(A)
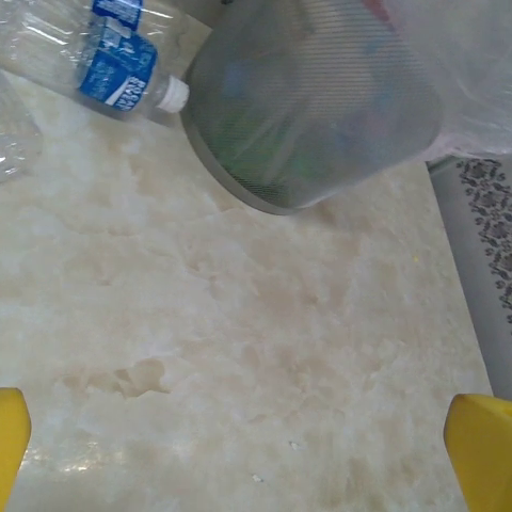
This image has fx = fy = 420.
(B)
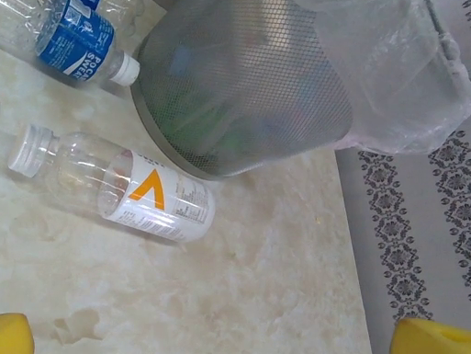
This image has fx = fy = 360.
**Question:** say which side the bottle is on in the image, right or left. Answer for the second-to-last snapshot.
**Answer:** Left

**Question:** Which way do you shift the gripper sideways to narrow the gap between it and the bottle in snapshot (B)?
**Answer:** Left

